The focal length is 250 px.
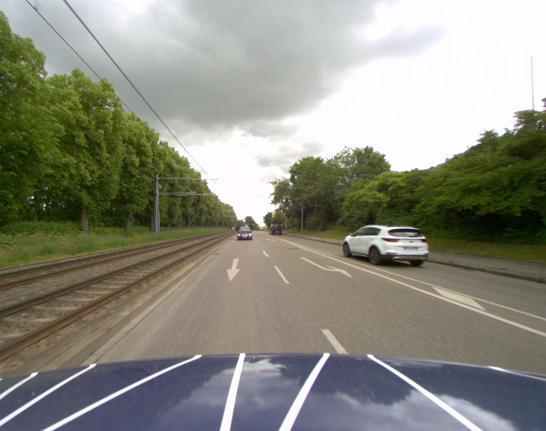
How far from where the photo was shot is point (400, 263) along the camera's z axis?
350 inches

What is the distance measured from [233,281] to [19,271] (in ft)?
29.3

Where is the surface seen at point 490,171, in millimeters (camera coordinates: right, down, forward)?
(10211, -2014, 13437)

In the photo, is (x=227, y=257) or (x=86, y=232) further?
(x=86, y=232)

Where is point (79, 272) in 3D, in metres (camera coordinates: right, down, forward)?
(-7.82, 2.27, 8.98)

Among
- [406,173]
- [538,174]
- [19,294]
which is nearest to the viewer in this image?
[19,294]

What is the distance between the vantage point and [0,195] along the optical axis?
37.8 ft

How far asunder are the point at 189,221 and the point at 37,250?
47.7 meters

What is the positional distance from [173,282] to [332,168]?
35979 mm

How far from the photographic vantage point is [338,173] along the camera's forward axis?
37951 millimetres

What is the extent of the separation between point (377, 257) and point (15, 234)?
19.1 meters

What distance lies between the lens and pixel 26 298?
553 centimetres

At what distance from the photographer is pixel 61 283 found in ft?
24.0

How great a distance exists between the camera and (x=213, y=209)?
73.7 meters

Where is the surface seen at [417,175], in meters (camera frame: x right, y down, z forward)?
(10.97, -3.03, 21.08)

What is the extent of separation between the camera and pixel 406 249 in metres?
8.79

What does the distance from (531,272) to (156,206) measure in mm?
31442

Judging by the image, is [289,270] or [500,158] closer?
[289,270]

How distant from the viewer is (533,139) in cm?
1209

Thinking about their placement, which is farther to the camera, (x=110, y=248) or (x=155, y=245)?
(x=155, y=245)

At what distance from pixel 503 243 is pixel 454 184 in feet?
12.3

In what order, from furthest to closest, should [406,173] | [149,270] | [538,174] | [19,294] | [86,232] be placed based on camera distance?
[406,173] → [86,232] → [538,174] → [149,270] → [19,294]

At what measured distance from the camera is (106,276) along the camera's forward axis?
8441 mm
